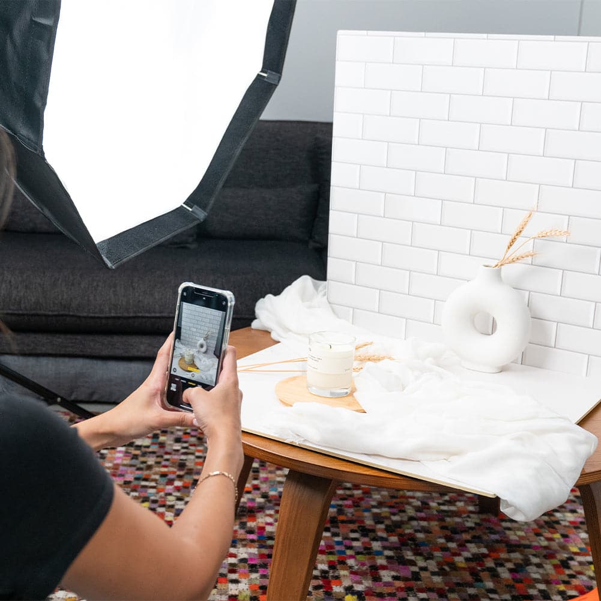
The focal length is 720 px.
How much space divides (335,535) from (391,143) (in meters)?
0.93

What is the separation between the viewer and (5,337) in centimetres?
232

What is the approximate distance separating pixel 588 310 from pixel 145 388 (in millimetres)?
969

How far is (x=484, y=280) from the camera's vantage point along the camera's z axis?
1453 mm

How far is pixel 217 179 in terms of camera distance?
0.66 m

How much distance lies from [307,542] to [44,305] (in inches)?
54.4

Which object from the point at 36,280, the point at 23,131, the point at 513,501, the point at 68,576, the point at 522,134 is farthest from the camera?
the point at 36,280

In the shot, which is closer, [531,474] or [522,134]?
[531,474]

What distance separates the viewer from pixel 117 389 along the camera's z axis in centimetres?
229

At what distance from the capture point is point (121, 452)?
210 centimetres

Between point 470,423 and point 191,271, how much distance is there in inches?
54.2

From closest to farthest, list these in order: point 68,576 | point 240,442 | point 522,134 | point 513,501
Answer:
point 68,576 < point 240,442 < point 513,501 < point 522,134

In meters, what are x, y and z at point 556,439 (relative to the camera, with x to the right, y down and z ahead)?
(0.39, 0.21, 1.09)

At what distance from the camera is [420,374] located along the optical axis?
1342mm

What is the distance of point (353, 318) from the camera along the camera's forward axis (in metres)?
1.79

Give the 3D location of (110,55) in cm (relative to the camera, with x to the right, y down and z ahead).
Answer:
(-14, -18, 53)

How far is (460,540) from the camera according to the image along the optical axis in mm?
1729

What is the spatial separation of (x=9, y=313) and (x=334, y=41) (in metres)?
1.81

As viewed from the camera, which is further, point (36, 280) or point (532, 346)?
point (36, 280)

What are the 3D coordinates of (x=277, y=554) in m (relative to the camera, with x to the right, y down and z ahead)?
(-0.04, 0.41, 1.16)

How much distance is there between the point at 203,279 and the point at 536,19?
6.04 ft

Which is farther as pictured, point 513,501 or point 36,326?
point 36,326

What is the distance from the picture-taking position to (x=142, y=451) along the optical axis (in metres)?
2.11
